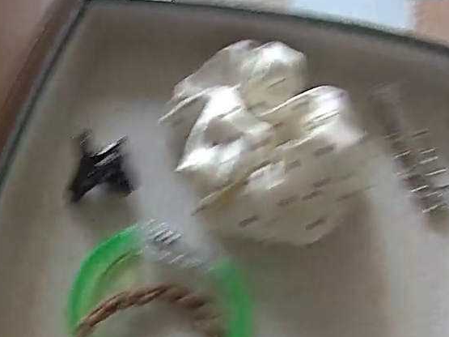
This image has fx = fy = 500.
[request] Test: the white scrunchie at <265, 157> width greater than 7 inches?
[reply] No
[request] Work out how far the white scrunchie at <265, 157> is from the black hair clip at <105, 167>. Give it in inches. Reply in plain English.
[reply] Roughly 2.9 inches.
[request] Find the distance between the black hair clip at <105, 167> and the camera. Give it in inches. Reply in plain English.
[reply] 8.2 inches from the camera.
